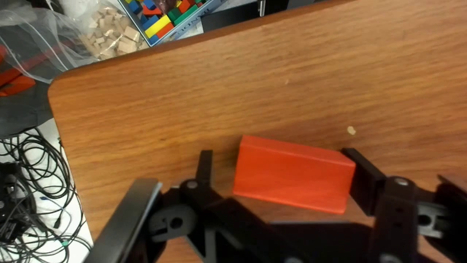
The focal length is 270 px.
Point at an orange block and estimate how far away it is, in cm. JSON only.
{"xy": [294, 174], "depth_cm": 14.5}
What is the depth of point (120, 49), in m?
0.888
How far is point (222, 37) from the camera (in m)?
0.169
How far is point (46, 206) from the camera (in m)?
1.095
